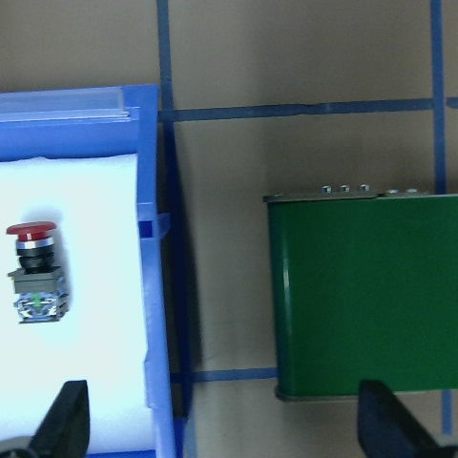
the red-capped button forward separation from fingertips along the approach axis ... 0.181 m
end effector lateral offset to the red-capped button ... 0.141 m left
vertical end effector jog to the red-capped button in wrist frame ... 0.037 m up
